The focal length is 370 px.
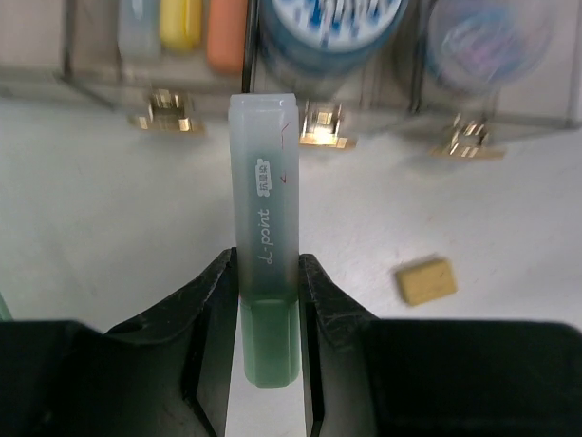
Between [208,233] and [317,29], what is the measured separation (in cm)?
13.7

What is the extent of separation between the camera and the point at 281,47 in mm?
169

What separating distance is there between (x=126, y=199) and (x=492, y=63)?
0.23 m

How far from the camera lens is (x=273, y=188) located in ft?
0.43

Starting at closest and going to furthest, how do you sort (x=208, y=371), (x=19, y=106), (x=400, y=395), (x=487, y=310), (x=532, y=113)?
1. (x=400, y=395)
2. (x=208, y=371)
3. (x=532, y=113)
4. (x=19, y=106)
5. (x=487, y=310)

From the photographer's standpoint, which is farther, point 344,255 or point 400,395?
point 344,255

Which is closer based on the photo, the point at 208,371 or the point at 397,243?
the point at 208,371

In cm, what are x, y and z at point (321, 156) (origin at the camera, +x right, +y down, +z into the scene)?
(2.0, -4.0, 24.4)

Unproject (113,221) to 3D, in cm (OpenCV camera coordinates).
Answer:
(-11.3, 0.2, 23.5)

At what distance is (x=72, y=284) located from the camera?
0.769 feet

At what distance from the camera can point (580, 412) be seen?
0.03 meters

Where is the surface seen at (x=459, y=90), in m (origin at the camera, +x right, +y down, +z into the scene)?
(0.088, -0.067, 0.195)

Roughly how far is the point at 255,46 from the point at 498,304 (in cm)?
23.0

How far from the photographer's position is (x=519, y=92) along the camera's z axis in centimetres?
20.1

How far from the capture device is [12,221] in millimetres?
230

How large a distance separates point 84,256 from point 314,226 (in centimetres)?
14.9

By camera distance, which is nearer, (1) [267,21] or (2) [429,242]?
(1) [267,21]

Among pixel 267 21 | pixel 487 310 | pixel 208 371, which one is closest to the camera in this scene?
pixel 208 371

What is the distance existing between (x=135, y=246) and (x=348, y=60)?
169 millimetres

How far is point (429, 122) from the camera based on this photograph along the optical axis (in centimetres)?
20.8

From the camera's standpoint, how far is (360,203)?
24.8 cm

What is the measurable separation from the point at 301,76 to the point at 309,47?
0.046 feet

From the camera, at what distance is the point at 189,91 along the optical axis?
0.20 meters
